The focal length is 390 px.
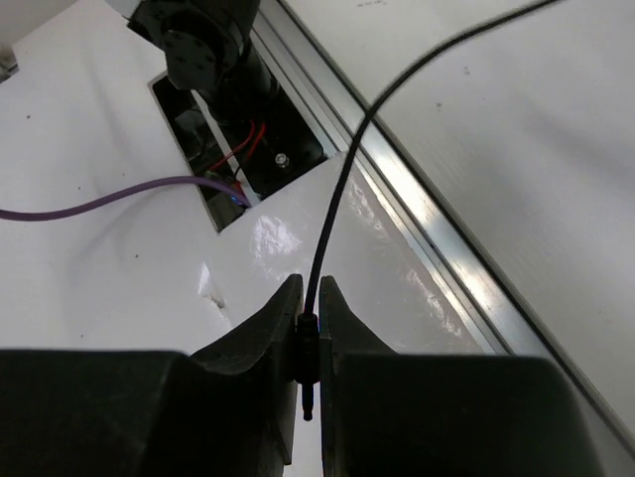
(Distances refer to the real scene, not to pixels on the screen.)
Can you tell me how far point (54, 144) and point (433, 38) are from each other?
0.410 meters

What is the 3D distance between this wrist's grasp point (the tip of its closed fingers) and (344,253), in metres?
0.150

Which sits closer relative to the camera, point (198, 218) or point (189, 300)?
point (189, 300)

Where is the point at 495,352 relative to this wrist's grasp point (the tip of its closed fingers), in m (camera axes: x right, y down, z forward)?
(0.118, 0.058, 0.108)

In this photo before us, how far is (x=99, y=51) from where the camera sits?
45.6 cm

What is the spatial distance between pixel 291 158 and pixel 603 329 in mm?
260

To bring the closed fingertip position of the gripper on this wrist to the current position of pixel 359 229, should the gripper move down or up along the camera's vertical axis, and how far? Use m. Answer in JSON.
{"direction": "up", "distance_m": 0.024}

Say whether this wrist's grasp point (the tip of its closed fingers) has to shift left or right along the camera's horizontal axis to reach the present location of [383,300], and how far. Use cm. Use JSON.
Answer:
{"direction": "right", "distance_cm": 4.7}

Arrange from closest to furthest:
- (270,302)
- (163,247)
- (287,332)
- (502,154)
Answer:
1. (287,332)
2. (270,302)
3. (502,154)
4. (163,247)

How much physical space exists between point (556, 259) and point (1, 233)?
0.515 m

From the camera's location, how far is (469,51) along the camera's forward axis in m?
0.336

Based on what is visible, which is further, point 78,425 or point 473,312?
point 473,312

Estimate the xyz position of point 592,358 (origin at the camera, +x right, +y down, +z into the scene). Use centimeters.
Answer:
(16.7, 7.7, 24.1)

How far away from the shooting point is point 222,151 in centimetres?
36.1

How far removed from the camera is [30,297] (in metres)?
0.365

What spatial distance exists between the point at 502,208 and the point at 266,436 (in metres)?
0.269

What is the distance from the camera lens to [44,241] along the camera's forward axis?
0.383m

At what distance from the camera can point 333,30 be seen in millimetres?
382

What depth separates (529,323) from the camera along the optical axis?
0.258m

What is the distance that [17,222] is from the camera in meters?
0.400

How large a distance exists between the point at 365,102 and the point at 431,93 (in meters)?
0.057

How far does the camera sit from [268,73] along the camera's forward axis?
13.77 inches

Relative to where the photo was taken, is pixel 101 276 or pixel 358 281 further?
pixel 101 276

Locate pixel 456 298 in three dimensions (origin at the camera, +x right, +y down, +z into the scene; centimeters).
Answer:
(9.2, 4.4, 27.3)

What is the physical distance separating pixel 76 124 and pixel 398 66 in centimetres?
35.0

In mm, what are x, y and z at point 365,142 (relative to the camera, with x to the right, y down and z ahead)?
(34, -79, 333)

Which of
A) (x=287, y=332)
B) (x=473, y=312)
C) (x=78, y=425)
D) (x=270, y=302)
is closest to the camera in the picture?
(x=78, y=425)
